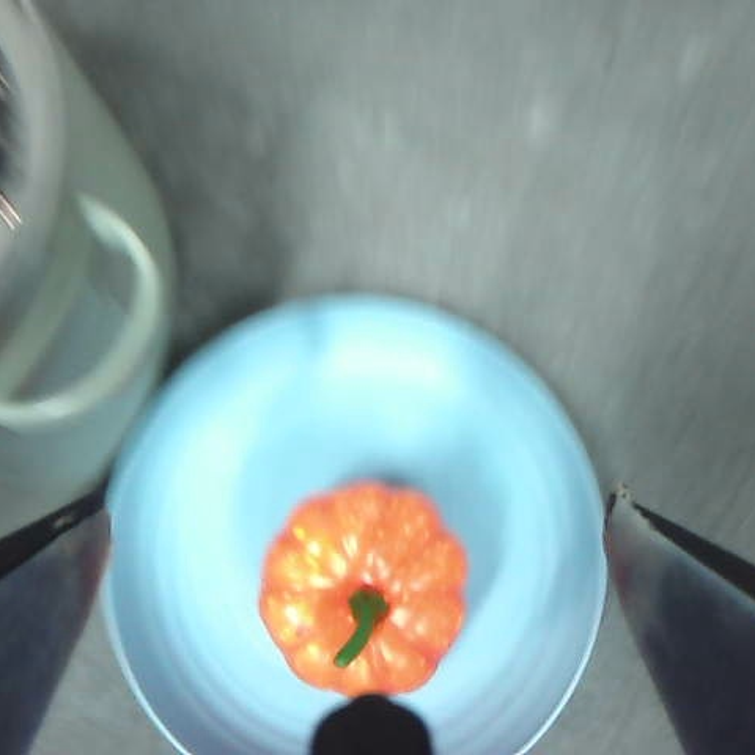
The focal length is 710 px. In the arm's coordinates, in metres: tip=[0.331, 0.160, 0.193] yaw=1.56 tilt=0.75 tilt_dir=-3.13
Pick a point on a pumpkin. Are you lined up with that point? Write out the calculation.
Pumpkin: pixel (364, 606)
Going straight down, the gripper lands at: (363, 578)
Error right in the image ~ 0.000 m
Error up in the image ~ -0.009 m
Image right, in the arm's axes = (cos(yaw), sin(yaw)) = (cos(1.56), sin(1.56)) = (0.011, 1.000)
Image up, in the arm's axes = (-sin(yaw), cos(yaw)) = (-1.000, 0.011)
Move = error right * image right + error up * image up = 0.000 * (0.011, 1.000) + (-0.009) * (-1.000, 0.011) = (0.009, 0.000) m
New position = tip + move = (0.331, 0.160) + (0.009, 0.000) = (0.340, 0.160) m
Distance to move = sqrt(0.009**2 + 0.000**2) = 0.009 m
Lined up (within 0.02 m)? 0.009 < 0.02, so yes
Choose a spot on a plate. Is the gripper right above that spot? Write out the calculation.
Plate: pixel (348, 394)
Going straight down, the gripper lands at: (363, 578)
Error right in the image ~ -0.008 m
Error up in the image ~ 0.085 m
Image right, in the arm's axes = (cos(yaw), sin(yaw)) = (cos(1.56), sin(1.56)) = (0.011, 1.000)
Image up, in the arm's axes = (-sin(yaw), cos(yaw)) = (-1.000, 0.011)
Move = error right * image right + error up * image up = -0.008 * (0.011, 1.000) + 0.085 * (-1.000, 0.011) = (-0.085, -0.007) m
New position = tip + move = (0.331, 0.160) + (-0.085, -0.007) = (0.246, 0.153) m
Distance to move = sqrt((-0.085)**2 + (-0.007)**2) = 0.085 m
Lined up (within 0.02 m)? 0.085 >= 0.02, so no
